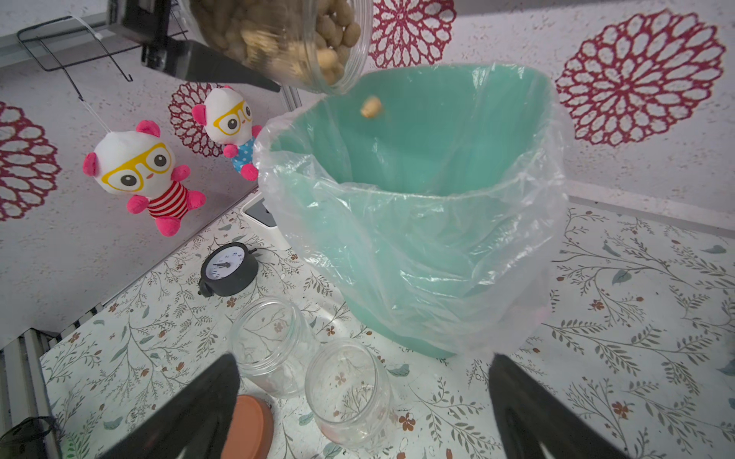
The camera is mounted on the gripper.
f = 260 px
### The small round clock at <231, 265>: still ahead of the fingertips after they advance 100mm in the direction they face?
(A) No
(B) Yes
B

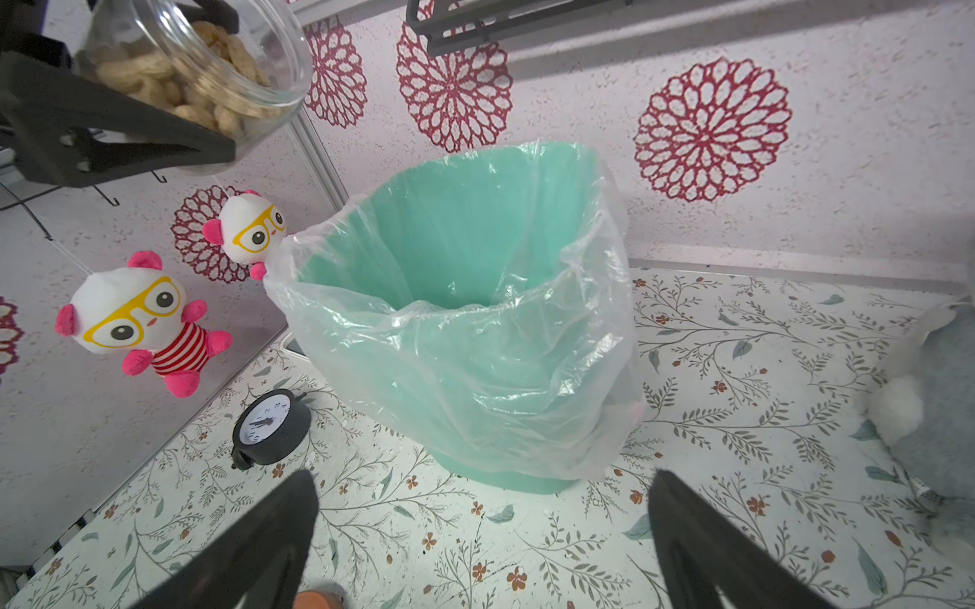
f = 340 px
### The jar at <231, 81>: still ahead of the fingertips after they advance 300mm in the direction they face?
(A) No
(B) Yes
A

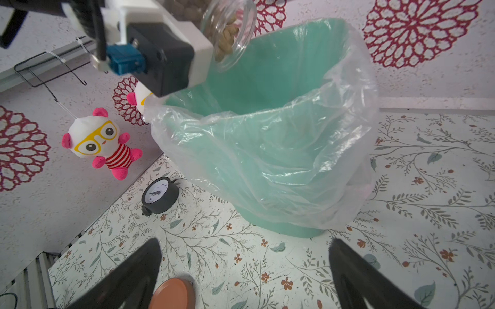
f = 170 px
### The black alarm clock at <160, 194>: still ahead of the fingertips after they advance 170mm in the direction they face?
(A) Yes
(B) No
A

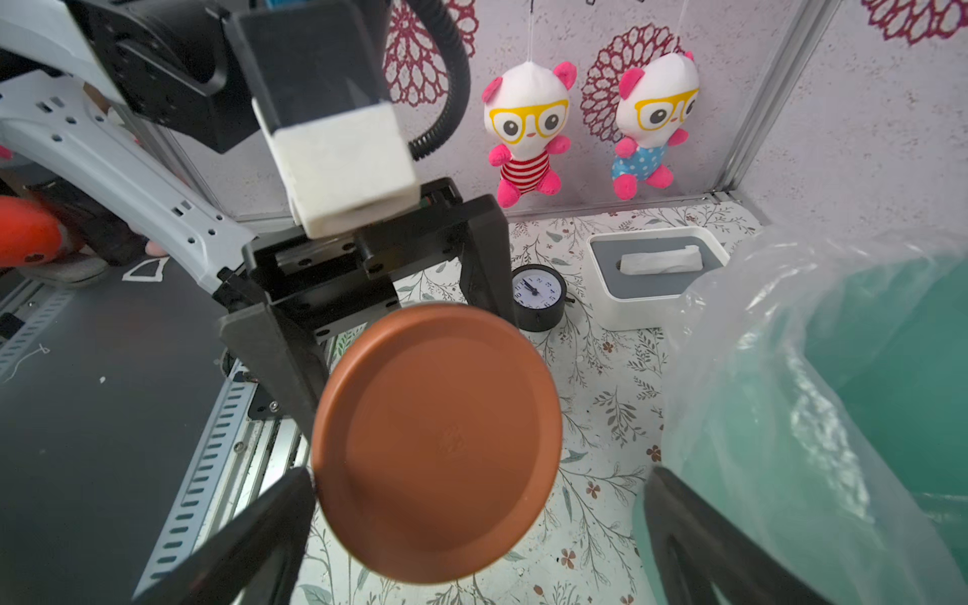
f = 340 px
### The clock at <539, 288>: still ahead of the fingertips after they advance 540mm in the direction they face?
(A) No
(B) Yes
A

